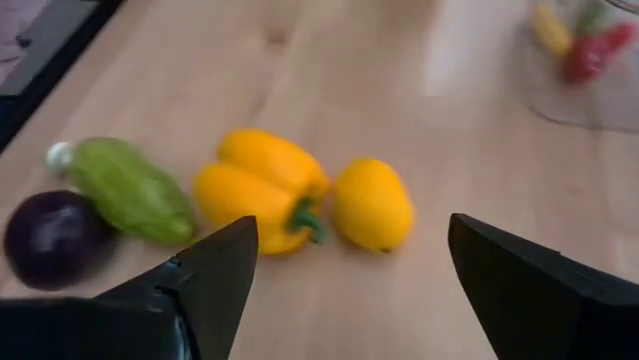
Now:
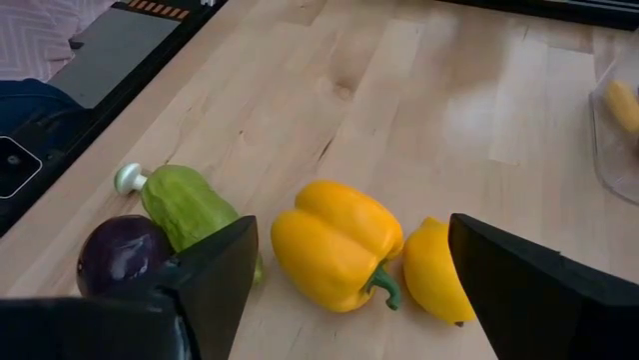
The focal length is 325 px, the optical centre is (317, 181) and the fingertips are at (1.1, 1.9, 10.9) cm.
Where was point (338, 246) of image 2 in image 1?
[257, 191]
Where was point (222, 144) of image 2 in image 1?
[157, 111]
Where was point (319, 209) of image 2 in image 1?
[239, 158]
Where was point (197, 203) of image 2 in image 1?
[121, 170]
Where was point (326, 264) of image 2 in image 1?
[245, 209]
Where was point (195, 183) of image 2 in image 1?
[120, 152]
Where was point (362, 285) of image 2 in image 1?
[282, 225]
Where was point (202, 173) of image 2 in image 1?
[133, 141]
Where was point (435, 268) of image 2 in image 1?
[358, 202]
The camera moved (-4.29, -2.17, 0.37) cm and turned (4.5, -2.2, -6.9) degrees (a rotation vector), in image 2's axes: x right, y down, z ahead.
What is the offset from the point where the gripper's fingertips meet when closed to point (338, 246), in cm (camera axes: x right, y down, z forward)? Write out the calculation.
In image 1: (257, 191)
Lens distortion: small
Corrected for the turn = (257, 191) rotated by (-4.5, 2.2, 6.9) degrees = (267, 210)
Disparity in x = 267 - 338 = -71 px
Pixels from centre = 267 - 317 = -50 px
Depth = (focal length * move right - pixels from centre * move ahead) / disparity = (325 * (-4.29) - (-50) * 0.37) / (-71) = (-1394.25 - (-18.5)) / (-71) = -1375.75 / (-71) = 19.4 cm
Right of the camera = (x - centre x) * depth / focal length = (338 - 317) * 19.4 / 325 = 1.3 cm
Down from the camera = (y - centre y) * depth / focal length = (246 - 181) * 19.4 / 325 = 3.9 cm
From the fingertips = (right, down, depth) - fingertips = (1.3, 3.9, 19.4) - (1.1, 1.9, 10.9) = (0.2, 2.0, 8.5) cm
Would closing now pinch that exact spot? no
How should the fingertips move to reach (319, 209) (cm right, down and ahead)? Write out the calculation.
In image 1: (239, 158)
Lens distortion: small
Corrected for the turn = (239, 158) rotated by (-4.5, 2.2, 6.9) degrees = (254, 175)
Disparity in x = 254 - 319 = -65 px
Pixels from centre = 254 - 317 = -63 px
Depth = (focal length * move right - pixels from centre * move ahead) / disparity = (325 * (-4.29) - (-63) * 0.37) / (-65) = (-1394.25 - (-23.31)) / (-65) = -1370.94 / (-65) = 21.1 cm
Right of the camera = (x - centre x) * depth / focal length = (319 - 317) * 21.1 / 325 = 0.1 cm
Down from the camera = (y - centre y) * depth / focal length = (209 - 181) * 21.1 / 325 = 1.8 cm
From the fingertips = (right, down, depth) - fingertips = (0.1, 1.8, 21.1) - (1.1, 1.9, 10.9) = (-1.0, -0.1, 10.2) cm
Would closing now pinch that exact spot? no
